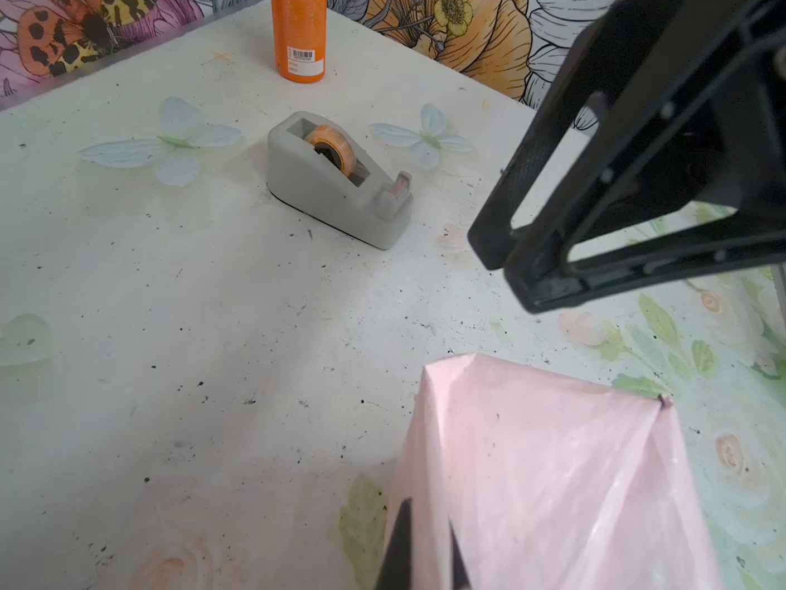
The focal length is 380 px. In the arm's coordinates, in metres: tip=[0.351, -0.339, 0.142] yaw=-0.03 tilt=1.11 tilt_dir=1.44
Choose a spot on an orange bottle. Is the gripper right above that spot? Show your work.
Orange bottle: at (298, 33)
Where the gripper would land: (371, 564)
Gap right in the picture ≈ -0.107 m
Gap up in the picture ≈ 0.418 m
Picture right, in the arm's axes = (cos(yaw), sin(yaw)) = (cos(-0.03), sin(-0.03)) = (1.000, -0.030)
Picture up, in the arm's axes = (-sin(yaw), cos(yaw)) = (0.030, 1.000)
Move = gap right × picture right + gap up × picture up = -0.107 × (1.000, -0.030) + 0.418 × (0.030, 1.000) = (-0.094, 0.421) m
Goal = tip + move = (0.351, -0.339) + (-0.094, 0.421) = (0.257, 0.082) m
Distance to move = √((-0.094)² + 0.421²) = 0.431 m
Lined up (within 0.02 m)? 0.431 ≥ 0.02, so no
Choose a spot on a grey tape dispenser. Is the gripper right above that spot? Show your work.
Grey tape dispenser: at (333, 181)
Where the gripper would land: (371, 564)
Gap right in the picture ≈ -0.049 m
Gap up in the picture ≈ 0.229 m
Picture right, in the arm's axes = (cos(yaw), sin(yaw)) = (cos(-0.03), sin(-0.03)) = (1.000, -0.030)
Picture up, in the arm's axes = (-sin(yaw), cos(yaw)) = (0.030, 1.000)
Move = gap right × picture right + gap up × picture up = -0.049 × (1.000, -0.030) + 0.229 × (0.030, 1.000) = (-0.042, 0.230) m
Goal = tip + move = (0.351, -0.339) + (-0.042, 0.230) = (0.309, -0.109) m
Distance to move = √((-0.042)² + 0.230²) = 0.234 m
Lined up (within 0.02 m)? 0.234 ≥ 0.02, so no
